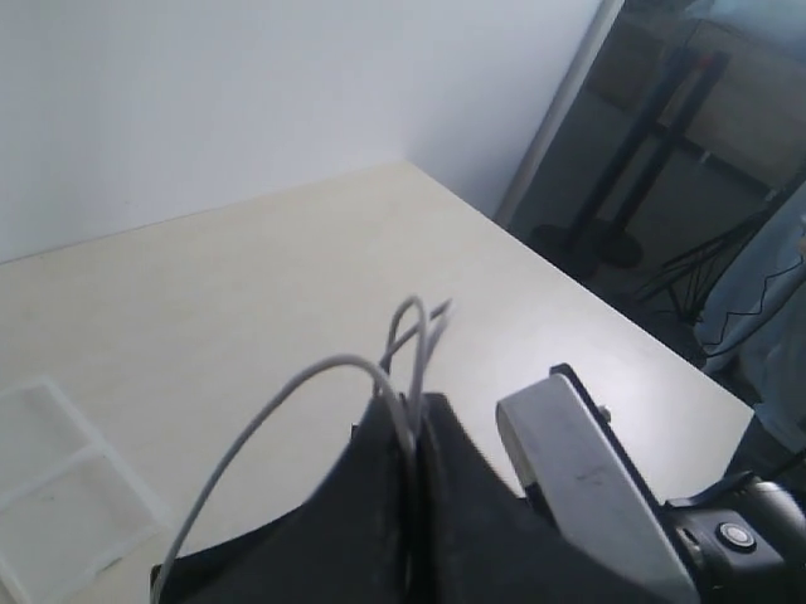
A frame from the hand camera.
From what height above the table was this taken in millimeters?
about 504 millimetres
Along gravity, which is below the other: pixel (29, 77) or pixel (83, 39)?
pixel (29, 77)
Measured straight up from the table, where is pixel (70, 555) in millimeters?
about 0 millimetres
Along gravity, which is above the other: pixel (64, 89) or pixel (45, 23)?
pixel (45, 23)
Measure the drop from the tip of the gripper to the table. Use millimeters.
about 412 millimetres
